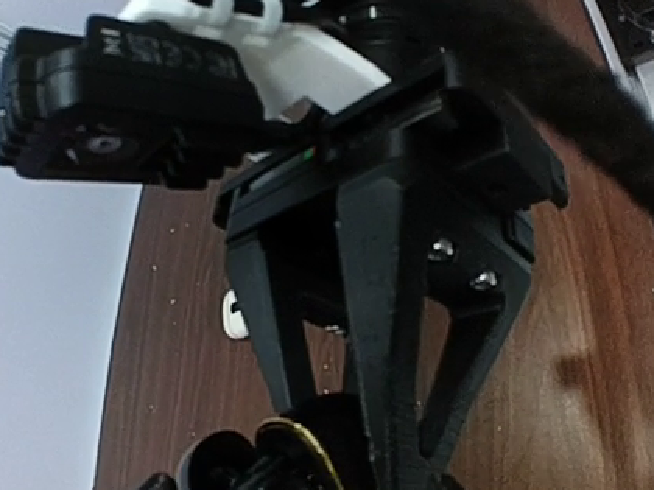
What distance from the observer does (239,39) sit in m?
0.111

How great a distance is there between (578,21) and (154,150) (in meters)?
0.403

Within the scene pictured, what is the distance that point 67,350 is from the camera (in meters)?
0.695

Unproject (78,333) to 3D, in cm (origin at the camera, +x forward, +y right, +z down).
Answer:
(71.6, -37.0, 13.5)

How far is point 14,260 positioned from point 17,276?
0.024 meters

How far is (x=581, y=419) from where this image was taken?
0.944 ft

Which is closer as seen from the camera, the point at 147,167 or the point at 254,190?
the point at 147,167

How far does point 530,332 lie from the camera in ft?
1.090

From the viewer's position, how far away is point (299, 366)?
0.444ft

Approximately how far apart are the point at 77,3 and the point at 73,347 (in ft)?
1.700

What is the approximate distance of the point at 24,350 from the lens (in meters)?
0.645

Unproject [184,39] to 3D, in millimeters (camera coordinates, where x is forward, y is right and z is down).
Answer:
(98, -29, -42)

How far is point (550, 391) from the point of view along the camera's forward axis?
30.9 cm

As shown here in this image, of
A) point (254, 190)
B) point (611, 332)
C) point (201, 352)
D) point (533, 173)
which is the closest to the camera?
point (533, 173)

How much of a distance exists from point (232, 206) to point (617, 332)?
25.8cm

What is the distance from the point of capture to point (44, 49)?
83mm

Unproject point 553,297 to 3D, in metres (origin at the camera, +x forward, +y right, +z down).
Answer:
(0.329, 0.152, 0.036)

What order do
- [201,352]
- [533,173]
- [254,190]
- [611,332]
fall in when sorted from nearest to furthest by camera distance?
[533,173]
[254,190]
[611,332]
[201,352]

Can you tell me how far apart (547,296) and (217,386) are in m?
0.350

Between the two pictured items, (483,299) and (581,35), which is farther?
(581,35)

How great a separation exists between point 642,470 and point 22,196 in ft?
2.657

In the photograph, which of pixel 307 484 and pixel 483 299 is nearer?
pixel 307 484

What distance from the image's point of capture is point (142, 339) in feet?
2.189
